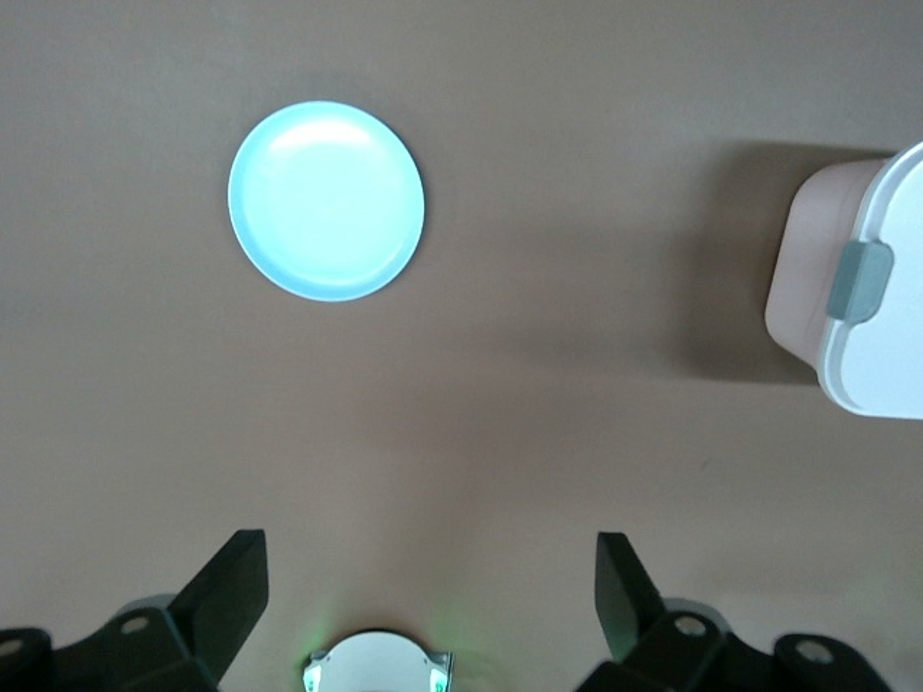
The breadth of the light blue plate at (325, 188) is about 18.5 cm.
